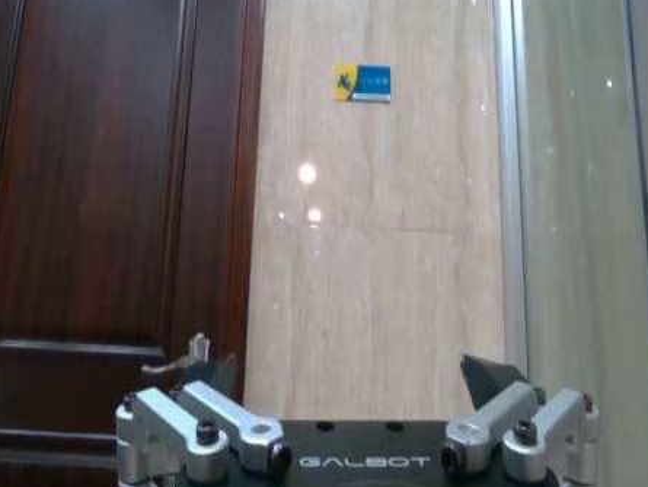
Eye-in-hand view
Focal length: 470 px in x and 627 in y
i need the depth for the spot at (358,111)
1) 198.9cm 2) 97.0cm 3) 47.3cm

2) 97.0cm

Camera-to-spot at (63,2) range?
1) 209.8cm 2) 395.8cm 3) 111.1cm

3) 111.1cm

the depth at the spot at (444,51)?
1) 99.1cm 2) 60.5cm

1) 99.1cm

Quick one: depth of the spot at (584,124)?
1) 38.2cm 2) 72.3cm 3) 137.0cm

2) 72.3cm

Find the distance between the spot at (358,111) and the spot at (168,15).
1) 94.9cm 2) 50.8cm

2) 50.8cm

